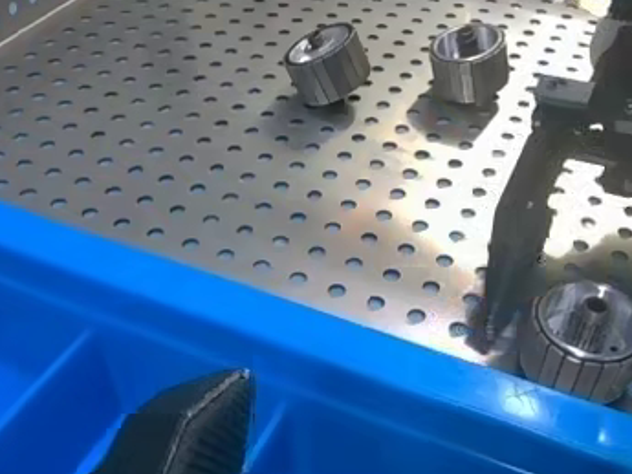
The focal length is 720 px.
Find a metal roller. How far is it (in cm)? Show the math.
Location: (326, 64)
Edge pixels: (293, 82), (362, 48)
Apparent span = sqrt((362 - 293)^2 + (82 - 48)^2) = 77 px
True span: about 3.5 cm
Depth = focal length * true span / apparent span = 720 * 3.5 / 77 = 32.7 cm
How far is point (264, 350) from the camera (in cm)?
16.1
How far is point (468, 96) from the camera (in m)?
0.342
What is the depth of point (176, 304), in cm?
16.5
